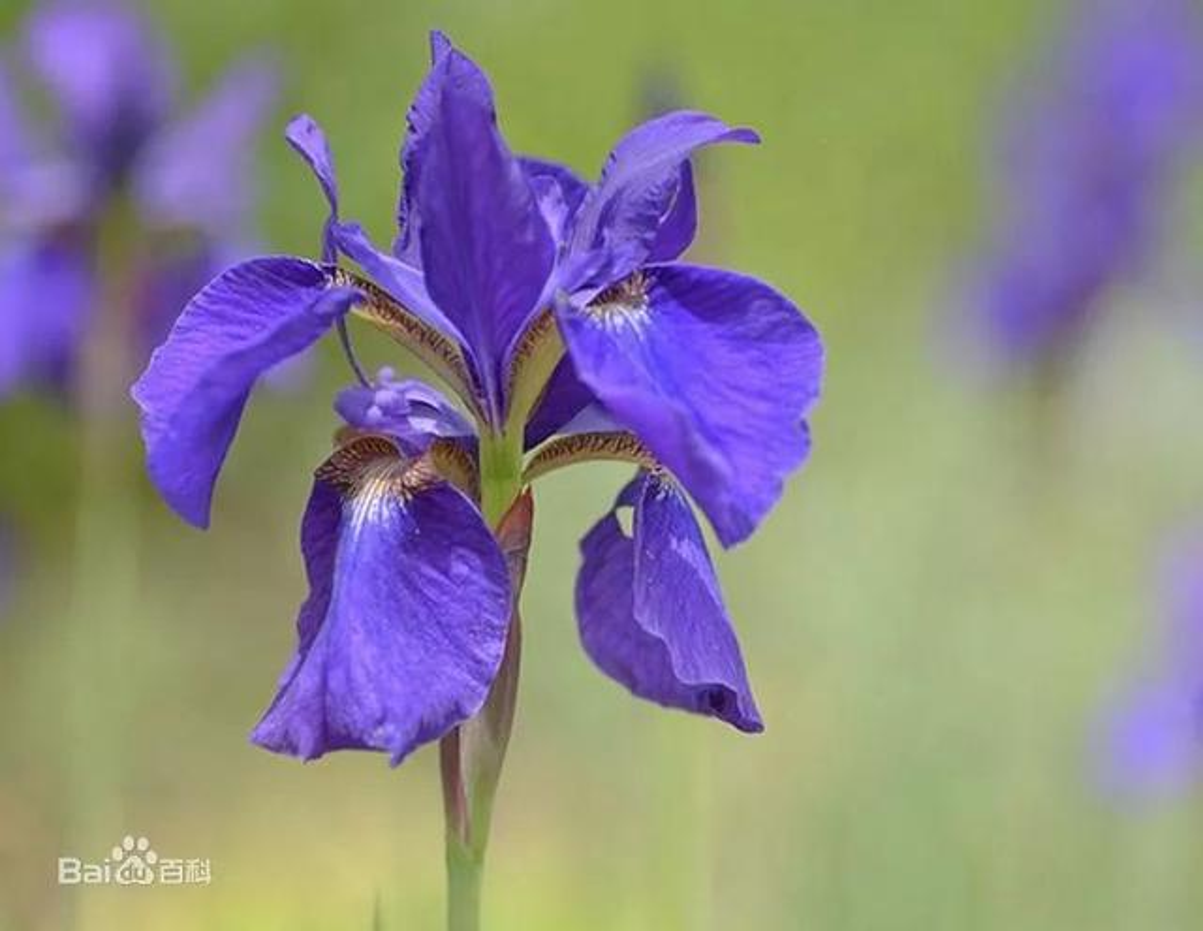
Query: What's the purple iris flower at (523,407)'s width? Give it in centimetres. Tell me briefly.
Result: Edge to edge, the purple iris flower at (523,407) spans 8.9 centimetres.
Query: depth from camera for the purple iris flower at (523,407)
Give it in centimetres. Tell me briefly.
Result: Along the camera's viewing axis, the purple iris flower at (523,407) is 42.1 centimetres out.
